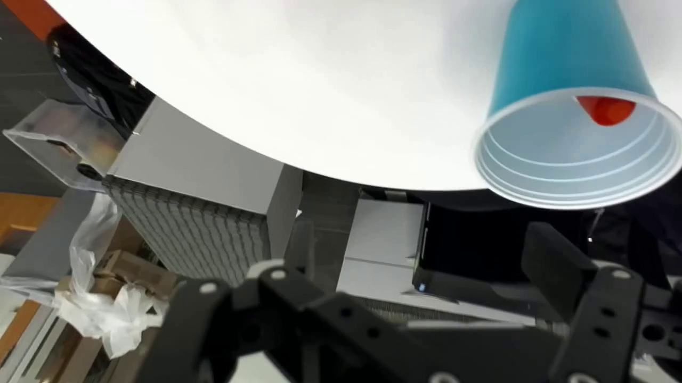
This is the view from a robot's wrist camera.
The cup at (567, 68): more than 40 cm from the lens or not?

No

How far away from the viewer does pixel (160, 218) sit?

122.3 cm

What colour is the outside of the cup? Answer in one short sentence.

The outside of the cup is blue.

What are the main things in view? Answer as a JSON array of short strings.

["cup", "small object inside the cup", "table", "clear plastic container", "crumpled plastic", "box-shaped equipment", "gripper"]

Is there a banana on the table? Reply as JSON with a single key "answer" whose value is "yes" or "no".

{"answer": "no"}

What's the length of the vector from the cup at (567, 68) to pixel (563, 156)?

5.9 cm

